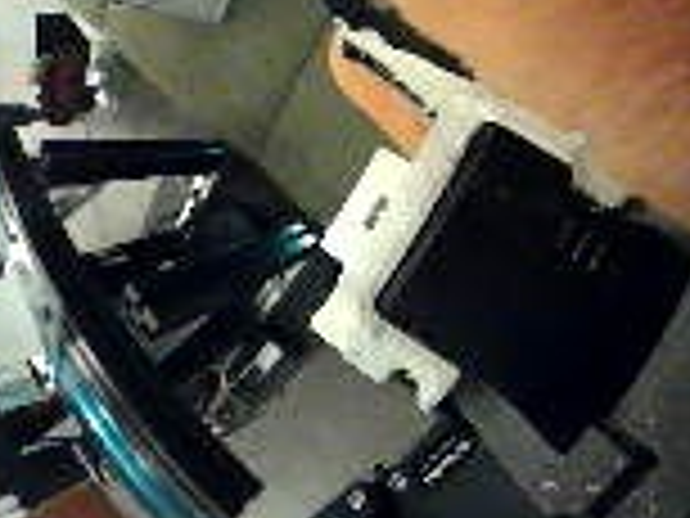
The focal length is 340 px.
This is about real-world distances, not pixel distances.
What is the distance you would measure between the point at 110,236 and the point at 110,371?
1581mm

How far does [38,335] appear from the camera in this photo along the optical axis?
267mm

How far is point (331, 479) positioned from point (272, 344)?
0.905m

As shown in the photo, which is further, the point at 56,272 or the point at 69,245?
the point at 69,245

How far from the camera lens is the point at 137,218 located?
1340 millimetres

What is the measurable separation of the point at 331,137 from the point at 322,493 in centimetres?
141.4

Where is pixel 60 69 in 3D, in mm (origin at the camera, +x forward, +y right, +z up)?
(856, -1064, 677)

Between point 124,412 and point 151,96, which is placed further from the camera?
point 151,96

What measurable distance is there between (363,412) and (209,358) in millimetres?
676

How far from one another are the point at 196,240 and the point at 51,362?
1.393 ft

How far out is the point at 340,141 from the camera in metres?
0.393

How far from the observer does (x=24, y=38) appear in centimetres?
161.6

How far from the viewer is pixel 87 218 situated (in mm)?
1535

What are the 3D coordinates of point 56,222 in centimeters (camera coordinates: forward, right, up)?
(30.0, -32.6, 2.8)

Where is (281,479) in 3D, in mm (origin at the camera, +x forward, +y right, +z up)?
(1343, -239, -970)

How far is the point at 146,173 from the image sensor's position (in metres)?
0.440

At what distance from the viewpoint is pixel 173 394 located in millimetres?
270

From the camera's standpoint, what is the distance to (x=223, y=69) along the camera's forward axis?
0.425 meters

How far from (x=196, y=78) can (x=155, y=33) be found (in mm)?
159

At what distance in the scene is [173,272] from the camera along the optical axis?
302 mm

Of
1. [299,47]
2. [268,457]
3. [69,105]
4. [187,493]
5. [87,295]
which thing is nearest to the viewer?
[187,493]

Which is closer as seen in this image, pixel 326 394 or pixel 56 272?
pixel 56 272

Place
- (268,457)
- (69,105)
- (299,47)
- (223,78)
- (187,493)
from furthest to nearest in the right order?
1. (268,457)
2. (69,105)
3. (223,78)
4. (299,47)
5. (187,493)
